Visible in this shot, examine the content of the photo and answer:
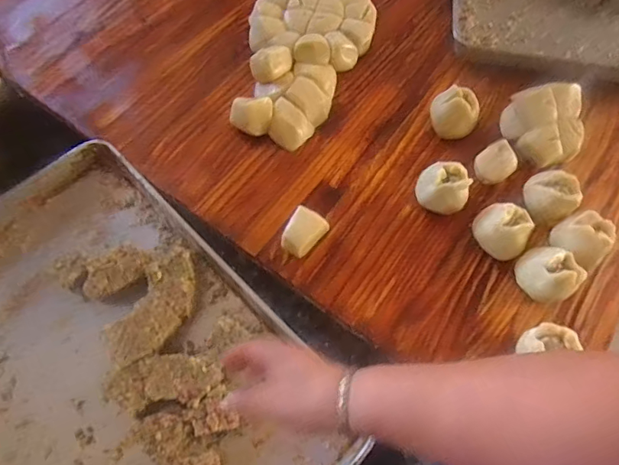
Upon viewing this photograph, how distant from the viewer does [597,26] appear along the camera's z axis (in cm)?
84.4

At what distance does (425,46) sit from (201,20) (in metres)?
0.418

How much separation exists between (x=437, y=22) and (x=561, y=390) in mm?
755

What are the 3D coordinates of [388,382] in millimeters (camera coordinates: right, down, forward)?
(64, 120, 362)

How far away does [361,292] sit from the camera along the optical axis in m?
0.618

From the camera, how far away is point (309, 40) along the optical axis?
0.752 metres

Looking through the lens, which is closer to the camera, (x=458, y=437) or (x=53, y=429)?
(x=458, y=437)

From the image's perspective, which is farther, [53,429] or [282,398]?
[53,429]

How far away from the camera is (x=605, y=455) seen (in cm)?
27.2

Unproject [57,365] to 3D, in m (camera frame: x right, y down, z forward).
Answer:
(-0.339, 0.180, 0.607)

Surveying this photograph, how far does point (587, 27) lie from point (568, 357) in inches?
31.41

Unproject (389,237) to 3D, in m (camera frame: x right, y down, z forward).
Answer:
(0.116, 0.007, 0.656)

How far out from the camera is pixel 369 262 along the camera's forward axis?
63.7 cm

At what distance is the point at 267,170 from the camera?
2.320 ft

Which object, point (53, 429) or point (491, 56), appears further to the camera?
point (491, 56)

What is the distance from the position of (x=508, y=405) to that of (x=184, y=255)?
45.1 cm

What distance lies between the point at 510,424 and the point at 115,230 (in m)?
0.599

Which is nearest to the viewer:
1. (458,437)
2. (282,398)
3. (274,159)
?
(458,437)

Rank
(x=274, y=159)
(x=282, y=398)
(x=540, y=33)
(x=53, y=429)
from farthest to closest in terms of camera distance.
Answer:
(x=540, y=33), (x=274, y=159), (x=53, y=429), (x=282, y=398)

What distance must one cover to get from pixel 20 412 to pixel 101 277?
0.650 feet

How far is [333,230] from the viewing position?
65.2 centimetres

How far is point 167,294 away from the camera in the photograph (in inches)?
23.83

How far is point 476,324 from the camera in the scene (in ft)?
1.984
